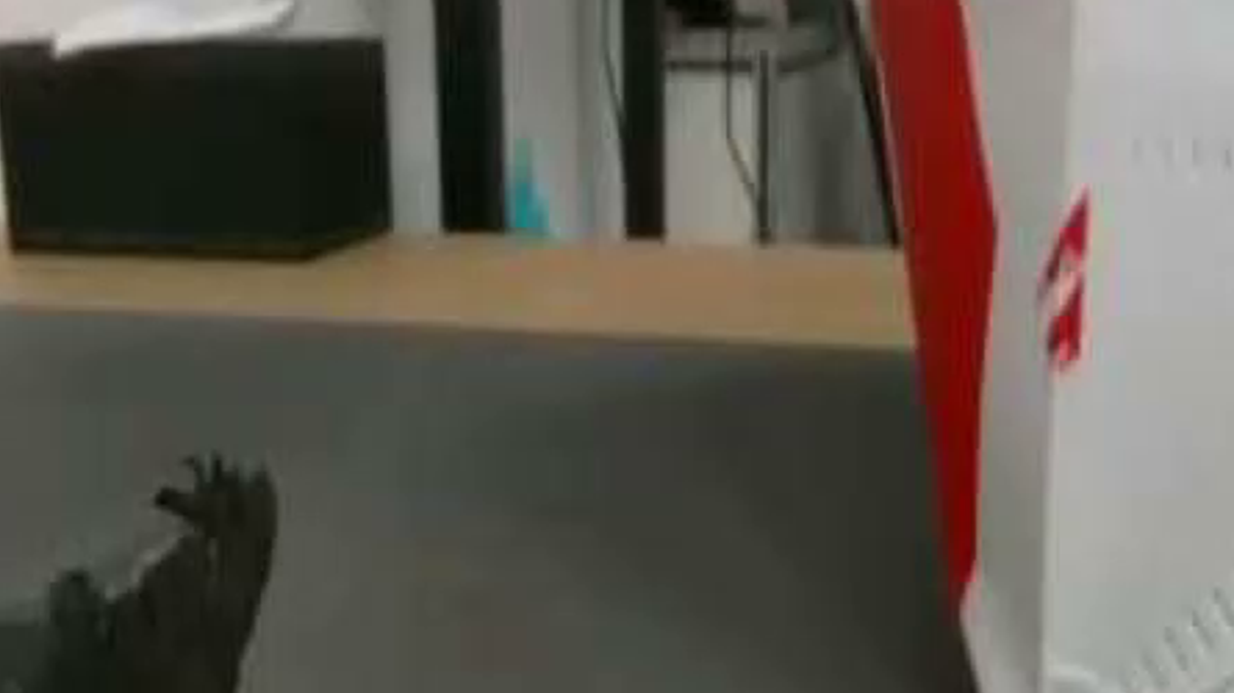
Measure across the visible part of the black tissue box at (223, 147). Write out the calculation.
Actual span ≈ 22.5 cm
Endpoints: (0, 153), (385, 144)
Apparent span = √((385 − 0)² + (153 − 144)²) = 385 px
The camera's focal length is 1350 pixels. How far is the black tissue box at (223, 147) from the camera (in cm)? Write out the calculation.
Depth = focal length × actual span ÷ apparent span = 1350 × 22.5 ÷ 385 = 78.9 cm
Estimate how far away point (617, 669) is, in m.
0.344
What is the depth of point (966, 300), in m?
0.275
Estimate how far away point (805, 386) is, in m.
0.549
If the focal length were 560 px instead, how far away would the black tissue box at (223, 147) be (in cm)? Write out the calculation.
Depth = focal length × actual span ÷ apparent span = 560 × 22.5 ÷ 385 = 32.7 cm
